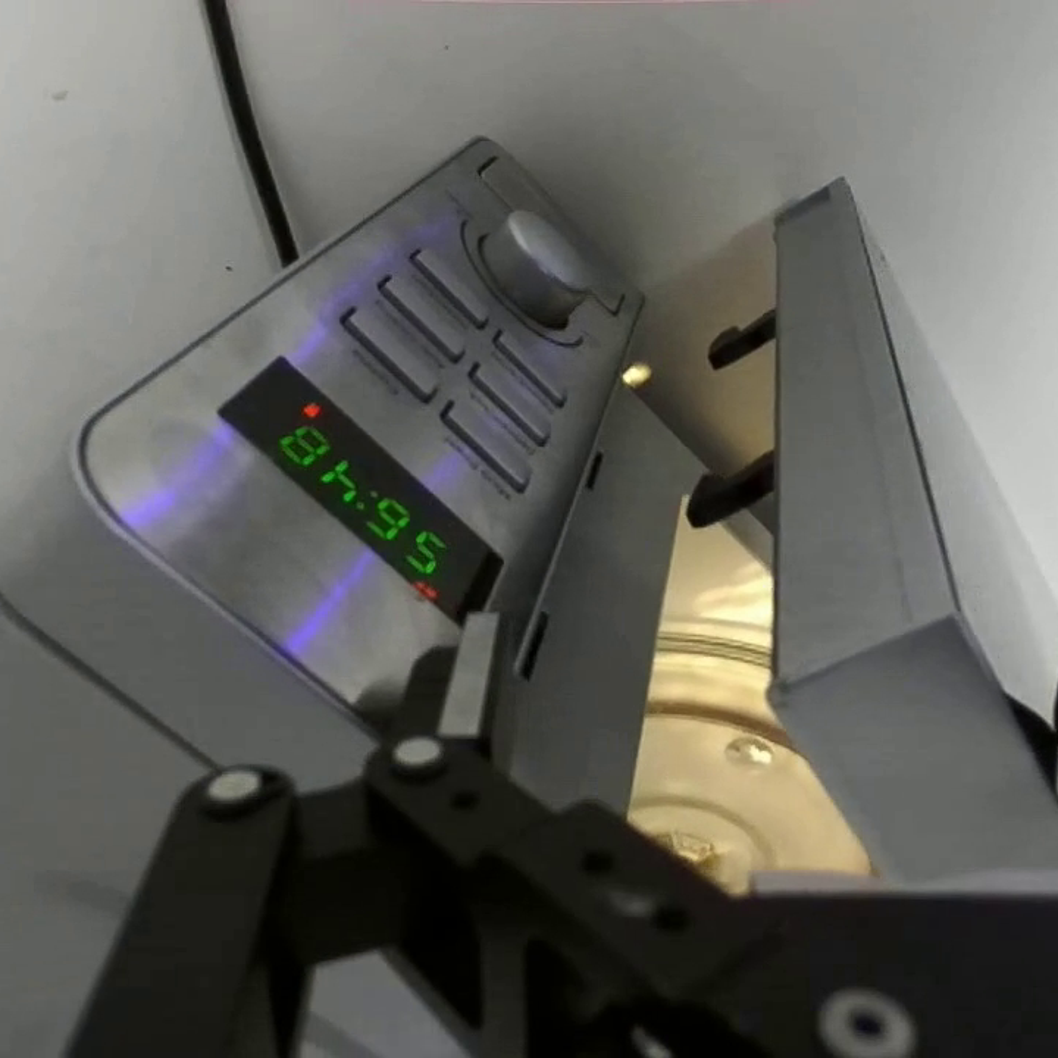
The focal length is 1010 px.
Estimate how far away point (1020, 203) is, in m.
0.330
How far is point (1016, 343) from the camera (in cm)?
35.3
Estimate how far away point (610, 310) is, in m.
0.317
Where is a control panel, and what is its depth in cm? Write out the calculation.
Position in the image: (363, 440)
Edges: (280, 280), (528, 610)
Size in pixels = √((528 − 280)² + (610 − 280)²) = 413 px
Physical size ≈ 7.8 cm
Depth = focal length × physical size / size in pixels = 1010 × 7.8 / 413 = 19.1 cm
